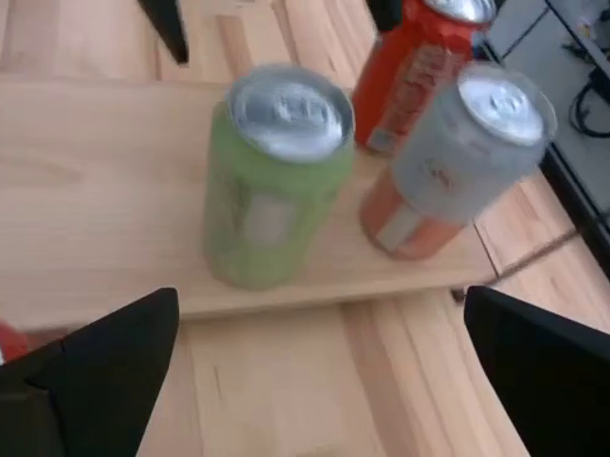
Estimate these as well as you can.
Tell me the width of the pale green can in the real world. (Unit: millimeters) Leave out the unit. 65
